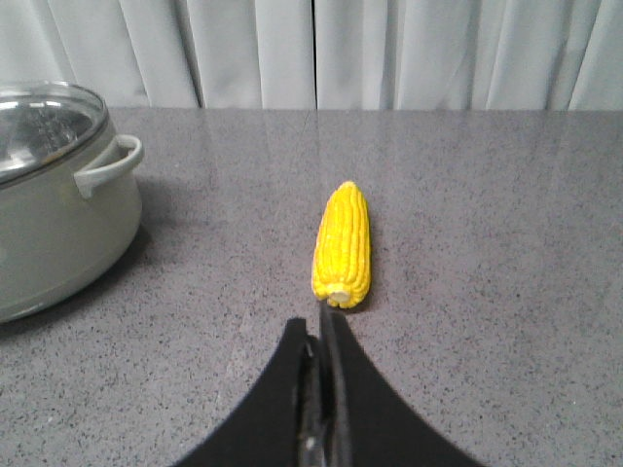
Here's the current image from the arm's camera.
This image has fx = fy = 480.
The real-world width of the corn is close to 48 mm.
